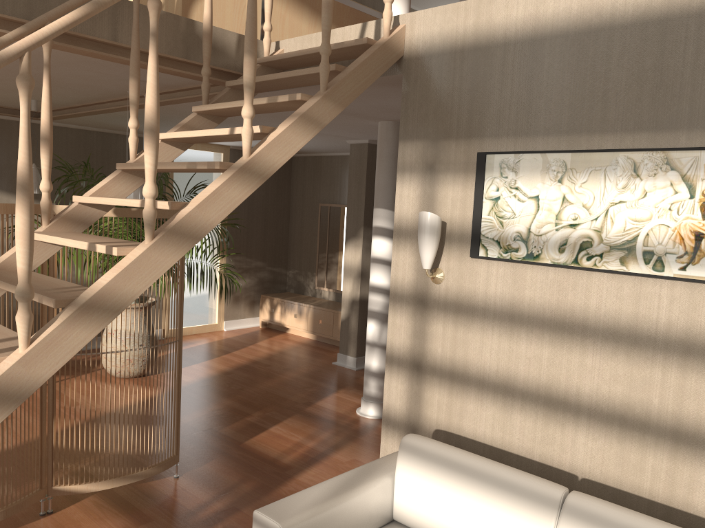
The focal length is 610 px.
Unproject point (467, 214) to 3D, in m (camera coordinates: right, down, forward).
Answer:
(0.54, -0.24, 2.88)

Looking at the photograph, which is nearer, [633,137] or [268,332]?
[633,137]

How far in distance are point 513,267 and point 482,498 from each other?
995mm

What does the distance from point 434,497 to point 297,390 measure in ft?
10.8

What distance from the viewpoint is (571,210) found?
2.53 metres

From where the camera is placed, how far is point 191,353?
677 centimetres

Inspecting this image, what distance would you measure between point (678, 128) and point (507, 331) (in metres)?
1.08

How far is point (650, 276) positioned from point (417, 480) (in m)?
1.23

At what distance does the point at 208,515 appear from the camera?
332 centimetres

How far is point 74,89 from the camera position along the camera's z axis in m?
4.60

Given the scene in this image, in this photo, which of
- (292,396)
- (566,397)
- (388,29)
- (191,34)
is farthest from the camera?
(292,396)

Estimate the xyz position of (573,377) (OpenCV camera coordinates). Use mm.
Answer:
(927, 476, 2564)

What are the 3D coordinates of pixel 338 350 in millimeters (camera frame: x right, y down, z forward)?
(-168, 1030, 7278)

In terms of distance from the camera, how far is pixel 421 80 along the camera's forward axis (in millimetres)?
3035

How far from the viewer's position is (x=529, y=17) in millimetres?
2643

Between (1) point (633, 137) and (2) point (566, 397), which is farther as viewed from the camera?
(2) point (566, 397)

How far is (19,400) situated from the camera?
1.90m

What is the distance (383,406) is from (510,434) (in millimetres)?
743

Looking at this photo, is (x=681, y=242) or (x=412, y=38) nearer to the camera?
(x=681, y=242)

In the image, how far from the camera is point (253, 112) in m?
2.46

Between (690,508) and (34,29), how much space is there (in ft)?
10.9

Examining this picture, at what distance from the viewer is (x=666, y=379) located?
7.61 feet

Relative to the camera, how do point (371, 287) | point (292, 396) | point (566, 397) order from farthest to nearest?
point (292, 396)
point (371, 287)
point (566, 397)
